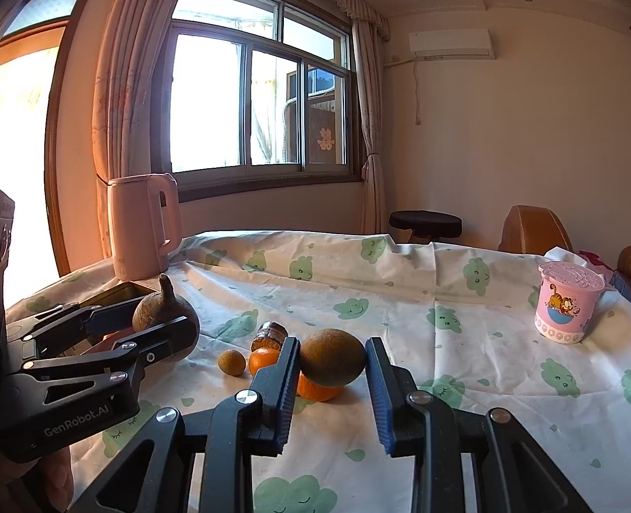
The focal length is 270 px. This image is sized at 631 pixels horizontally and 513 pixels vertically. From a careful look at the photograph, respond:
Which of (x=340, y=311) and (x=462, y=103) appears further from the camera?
(x=462, y=103)

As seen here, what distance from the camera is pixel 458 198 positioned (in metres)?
2.174

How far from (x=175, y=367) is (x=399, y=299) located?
305 mm

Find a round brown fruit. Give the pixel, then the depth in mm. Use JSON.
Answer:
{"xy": [333, 358], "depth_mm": 103}

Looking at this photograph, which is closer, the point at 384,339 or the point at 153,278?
the point at 384,339

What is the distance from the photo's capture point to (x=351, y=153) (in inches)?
90.42

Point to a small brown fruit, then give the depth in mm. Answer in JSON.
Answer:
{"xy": [232, 362], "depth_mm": 234}

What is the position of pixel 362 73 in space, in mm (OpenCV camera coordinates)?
(386, -1617, 1966)

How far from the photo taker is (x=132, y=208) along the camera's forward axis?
1.493 ft

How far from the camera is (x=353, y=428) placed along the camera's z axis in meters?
0.174

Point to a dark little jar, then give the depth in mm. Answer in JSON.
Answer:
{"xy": [271, 333], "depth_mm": 256}

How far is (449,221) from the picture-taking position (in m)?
1.864

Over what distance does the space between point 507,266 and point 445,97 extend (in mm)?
2356

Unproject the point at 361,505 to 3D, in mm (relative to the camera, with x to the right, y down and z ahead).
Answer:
(26, 149, 110)

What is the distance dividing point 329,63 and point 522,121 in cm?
169.8

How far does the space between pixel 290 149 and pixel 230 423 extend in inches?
79.23

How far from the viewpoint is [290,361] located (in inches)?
3.91

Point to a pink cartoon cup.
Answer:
(568,302)

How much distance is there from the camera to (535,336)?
0.821 ft

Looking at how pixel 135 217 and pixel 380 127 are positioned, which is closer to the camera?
pixel 135 217

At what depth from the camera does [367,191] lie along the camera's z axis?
2369 mm
